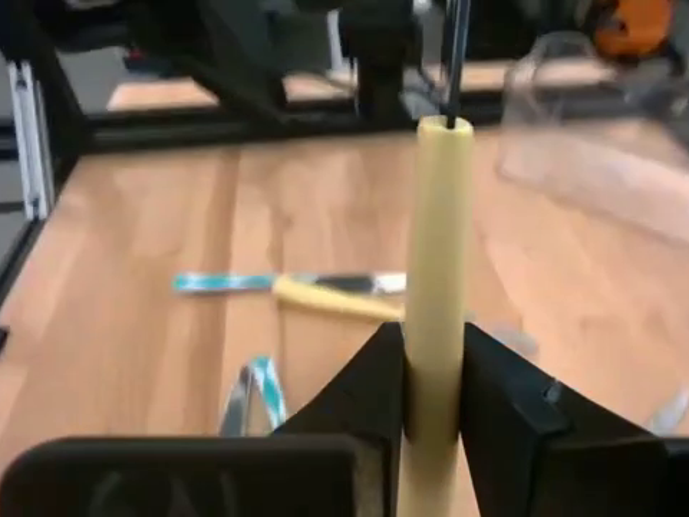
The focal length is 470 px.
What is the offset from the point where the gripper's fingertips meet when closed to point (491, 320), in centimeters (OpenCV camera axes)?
(9.9, 3.1, 25.7)

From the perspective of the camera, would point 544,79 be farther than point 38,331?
Yes

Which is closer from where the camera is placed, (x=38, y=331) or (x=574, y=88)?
(x=38, y=331)

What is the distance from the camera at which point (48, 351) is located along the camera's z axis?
1.196 feet

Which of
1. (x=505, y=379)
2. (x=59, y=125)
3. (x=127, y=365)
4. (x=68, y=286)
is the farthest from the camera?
(x=59, y=125)

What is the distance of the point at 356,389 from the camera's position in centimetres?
7.1

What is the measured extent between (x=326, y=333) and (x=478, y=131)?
35.0cm

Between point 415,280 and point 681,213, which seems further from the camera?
point 681,213

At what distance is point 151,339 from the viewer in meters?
0.367

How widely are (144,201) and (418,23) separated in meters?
0.341

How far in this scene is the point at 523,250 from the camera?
420 mm

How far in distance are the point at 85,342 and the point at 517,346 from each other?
330mm

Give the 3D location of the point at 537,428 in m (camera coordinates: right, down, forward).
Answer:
(0.025, 0.022, 0.058)

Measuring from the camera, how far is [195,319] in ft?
1.243

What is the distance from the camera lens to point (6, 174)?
1.768 feet

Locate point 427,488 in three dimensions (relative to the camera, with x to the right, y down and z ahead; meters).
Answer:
(0.017, 0.047, 0.093)

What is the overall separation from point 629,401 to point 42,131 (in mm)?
582

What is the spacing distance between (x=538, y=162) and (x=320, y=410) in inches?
20.34

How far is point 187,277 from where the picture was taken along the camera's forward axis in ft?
1.346

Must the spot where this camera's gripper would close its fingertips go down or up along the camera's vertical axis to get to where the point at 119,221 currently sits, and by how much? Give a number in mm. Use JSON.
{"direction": "up", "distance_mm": 55}

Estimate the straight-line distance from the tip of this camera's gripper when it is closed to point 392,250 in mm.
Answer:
321

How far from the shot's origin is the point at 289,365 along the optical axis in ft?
1.129

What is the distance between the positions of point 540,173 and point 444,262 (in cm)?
47.2

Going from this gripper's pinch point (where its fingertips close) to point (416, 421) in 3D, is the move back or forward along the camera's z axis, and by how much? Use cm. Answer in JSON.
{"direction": "back", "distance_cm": 2.0}

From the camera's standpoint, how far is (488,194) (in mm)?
481

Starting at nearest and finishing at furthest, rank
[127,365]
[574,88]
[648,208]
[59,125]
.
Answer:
[127,365], [648,208], [59,125], [574,88]

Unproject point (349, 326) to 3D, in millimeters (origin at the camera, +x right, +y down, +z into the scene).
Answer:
(5, 54, 368)
